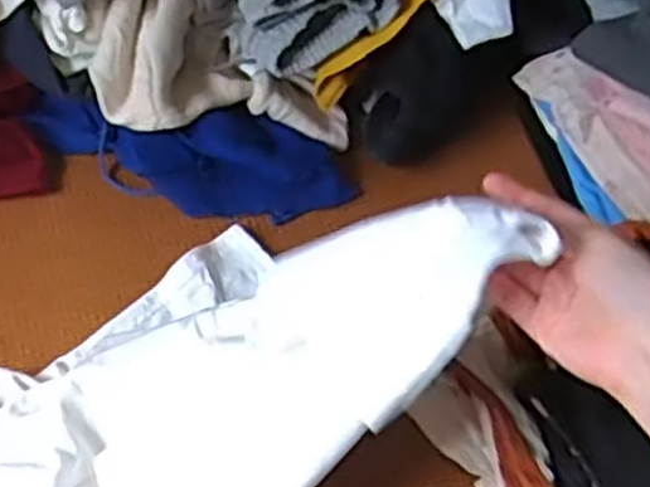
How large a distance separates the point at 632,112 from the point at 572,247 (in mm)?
507

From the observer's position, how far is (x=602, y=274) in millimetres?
472

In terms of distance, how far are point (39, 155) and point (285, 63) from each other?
0.270 metres

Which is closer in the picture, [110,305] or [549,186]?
[110,305]

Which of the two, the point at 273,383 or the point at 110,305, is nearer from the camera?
the point at 273,383

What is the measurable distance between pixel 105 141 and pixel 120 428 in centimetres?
35.9

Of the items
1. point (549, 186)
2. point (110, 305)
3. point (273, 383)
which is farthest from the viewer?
point (549, 186)

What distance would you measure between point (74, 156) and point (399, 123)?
1.091 feet

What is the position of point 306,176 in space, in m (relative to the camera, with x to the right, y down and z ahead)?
(-0.020, -0.067, 0.919)

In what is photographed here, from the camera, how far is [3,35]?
0.874m

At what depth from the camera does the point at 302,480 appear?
58.7 centimetres

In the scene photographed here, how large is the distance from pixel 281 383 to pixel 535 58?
1.992ft

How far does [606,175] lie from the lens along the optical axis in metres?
0.980

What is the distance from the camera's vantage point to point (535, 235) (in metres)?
0.482

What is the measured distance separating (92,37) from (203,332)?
37.4cm

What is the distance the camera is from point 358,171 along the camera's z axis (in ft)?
3.230

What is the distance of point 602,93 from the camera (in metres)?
0.998

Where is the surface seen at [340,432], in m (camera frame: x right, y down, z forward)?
(0.009, 0.120, 0.583)

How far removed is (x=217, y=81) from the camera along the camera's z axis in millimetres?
944

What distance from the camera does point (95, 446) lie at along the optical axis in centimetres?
65.1

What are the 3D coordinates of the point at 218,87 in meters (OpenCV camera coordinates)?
(-0.111, -0.161, 0.936)

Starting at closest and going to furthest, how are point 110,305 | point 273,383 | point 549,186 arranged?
point 273,383 → point 110,305 → point 549,186
